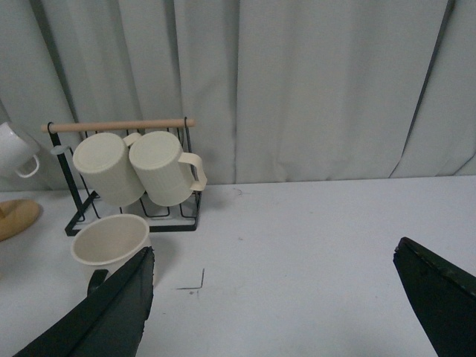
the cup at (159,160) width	3 in
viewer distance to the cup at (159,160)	16 in
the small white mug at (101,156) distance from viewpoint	16 in
